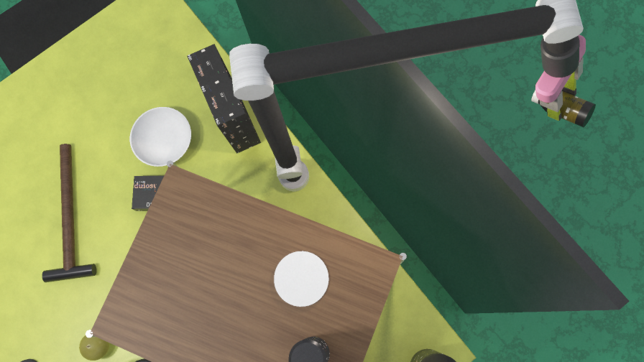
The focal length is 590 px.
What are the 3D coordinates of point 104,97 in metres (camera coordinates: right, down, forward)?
(-0.517, -0.199, 1.399)

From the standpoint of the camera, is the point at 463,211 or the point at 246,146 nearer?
the point at 463,211

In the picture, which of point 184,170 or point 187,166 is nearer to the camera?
point 184,170

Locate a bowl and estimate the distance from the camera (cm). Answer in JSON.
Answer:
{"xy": [160, 136], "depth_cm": 136.5}

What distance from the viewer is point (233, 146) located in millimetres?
1297

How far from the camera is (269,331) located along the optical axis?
0.96 m

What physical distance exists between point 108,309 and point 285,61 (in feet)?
1.76

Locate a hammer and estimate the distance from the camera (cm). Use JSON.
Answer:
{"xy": [67, 226], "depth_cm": 130.8}

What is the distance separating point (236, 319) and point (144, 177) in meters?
0.49

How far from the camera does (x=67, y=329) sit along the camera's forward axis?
1.28 metres

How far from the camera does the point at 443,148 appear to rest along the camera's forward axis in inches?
41.76

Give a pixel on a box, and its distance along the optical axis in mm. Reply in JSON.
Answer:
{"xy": [223, 98], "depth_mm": 1166}

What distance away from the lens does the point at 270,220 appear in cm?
100.5

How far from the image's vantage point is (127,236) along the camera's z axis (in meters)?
1.32

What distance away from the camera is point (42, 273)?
128.6 cm

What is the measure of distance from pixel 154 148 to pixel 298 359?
0.72 m

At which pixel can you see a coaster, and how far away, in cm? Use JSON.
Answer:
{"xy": [301, 279], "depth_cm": 97.6}

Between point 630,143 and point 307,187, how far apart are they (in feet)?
4.74

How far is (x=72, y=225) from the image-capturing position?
4.313ft

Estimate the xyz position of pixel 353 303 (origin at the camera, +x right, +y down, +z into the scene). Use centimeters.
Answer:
(5.3, 20.1, 96.7)

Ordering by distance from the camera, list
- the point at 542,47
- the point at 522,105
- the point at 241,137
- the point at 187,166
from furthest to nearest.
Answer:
1. the point at 522,105
2. the point at 187,166
3. the point at 241,137
4. the point at 542,47
